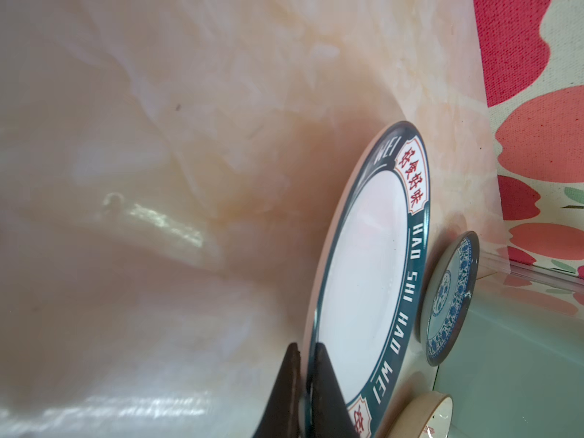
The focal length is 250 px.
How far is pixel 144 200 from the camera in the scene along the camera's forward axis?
8.3 cm

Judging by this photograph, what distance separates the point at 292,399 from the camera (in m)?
0.067

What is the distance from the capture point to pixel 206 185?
0.094 m

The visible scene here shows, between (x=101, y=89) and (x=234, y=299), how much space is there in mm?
84

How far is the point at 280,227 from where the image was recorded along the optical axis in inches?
4.70

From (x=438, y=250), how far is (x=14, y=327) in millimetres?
304

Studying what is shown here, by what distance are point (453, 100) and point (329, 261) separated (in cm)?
22.3

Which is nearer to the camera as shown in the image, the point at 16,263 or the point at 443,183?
the point at 16,263

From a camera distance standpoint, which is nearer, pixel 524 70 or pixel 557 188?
pixel 524 70

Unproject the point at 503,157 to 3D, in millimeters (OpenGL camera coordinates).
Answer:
(332, 90, -363)

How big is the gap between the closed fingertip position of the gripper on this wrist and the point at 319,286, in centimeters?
3.1

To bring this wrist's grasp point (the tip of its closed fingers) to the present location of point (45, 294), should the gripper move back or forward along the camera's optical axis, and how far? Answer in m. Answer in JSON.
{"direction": "back", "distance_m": 0.022}

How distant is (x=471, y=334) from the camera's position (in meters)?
0.322

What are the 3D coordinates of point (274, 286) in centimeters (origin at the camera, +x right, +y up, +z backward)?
(-0.8, -3.2, -12.5)

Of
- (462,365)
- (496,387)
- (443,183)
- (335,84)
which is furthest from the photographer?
(462,365)

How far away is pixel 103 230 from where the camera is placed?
0.256 feet

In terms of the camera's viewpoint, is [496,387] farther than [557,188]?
No

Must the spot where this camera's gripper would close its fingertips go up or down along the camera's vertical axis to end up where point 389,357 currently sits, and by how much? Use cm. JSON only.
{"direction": "down", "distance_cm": 5.1}

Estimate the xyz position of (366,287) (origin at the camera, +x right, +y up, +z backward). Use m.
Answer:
(0.050, -0.042, -0.162)

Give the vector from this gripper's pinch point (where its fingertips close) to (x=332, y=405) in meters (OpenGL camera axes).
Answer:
(0.006, 0.004, 0.031)

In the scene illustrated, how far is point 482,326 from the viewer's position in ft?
1.024

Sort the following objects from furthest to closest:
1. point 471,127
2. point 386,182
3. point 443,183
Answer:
point 471,127, point 443,183, point 386,182

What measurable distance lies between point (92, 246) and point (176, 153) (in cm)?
3.6

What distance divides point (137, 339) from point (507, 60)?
37.8 cm

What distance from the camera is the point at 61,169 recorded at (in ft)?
0.228

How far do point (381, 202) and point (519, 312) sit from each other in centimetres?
28.7

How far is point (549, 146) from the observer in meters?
0.312
